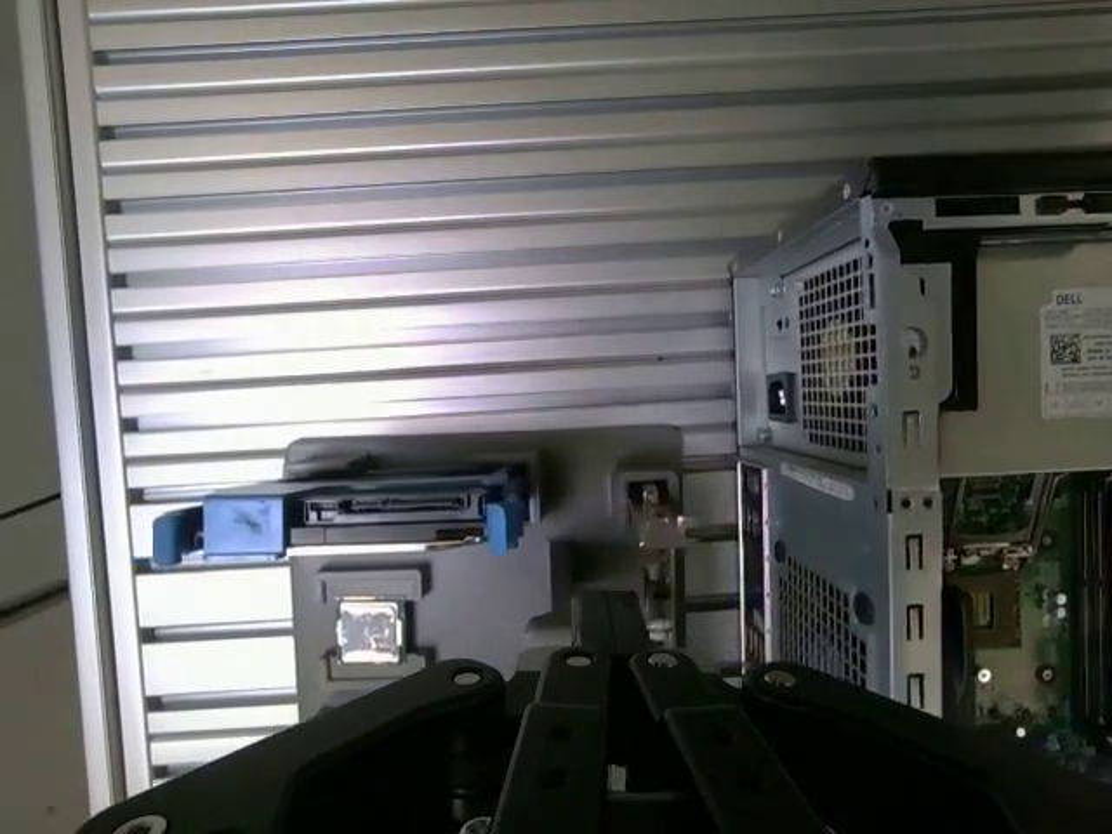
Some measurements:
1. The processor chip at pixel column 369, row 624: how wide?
1.3 in
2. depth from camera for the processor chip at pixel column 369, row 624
14.3 in
